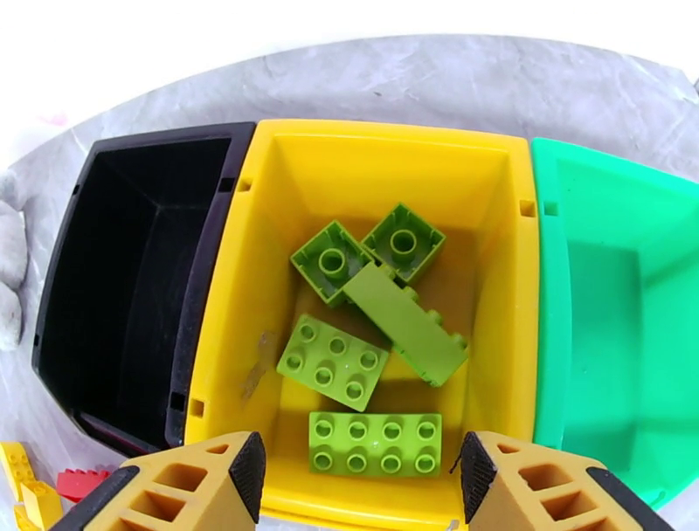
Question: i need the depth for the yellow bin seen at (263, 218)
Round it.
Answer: 15 centimeters or so.

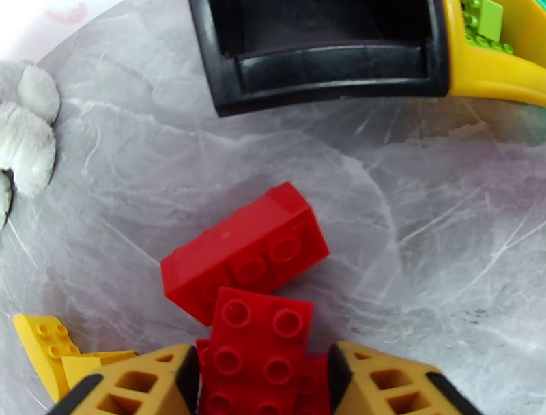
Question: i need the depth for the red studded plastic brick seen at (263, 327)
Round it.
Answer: 8 centimeters or so.

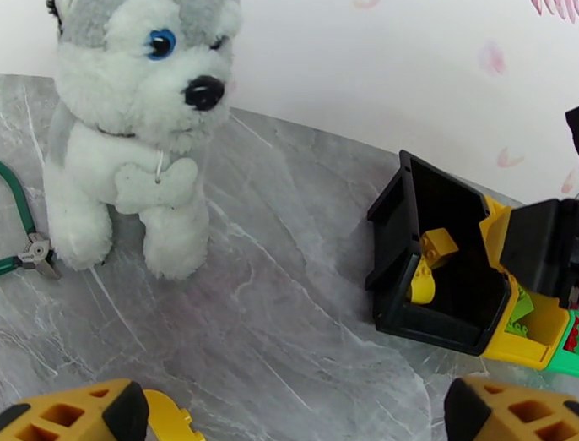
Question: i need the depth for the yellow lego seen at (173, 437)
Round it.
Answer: 16 centimeters or so.

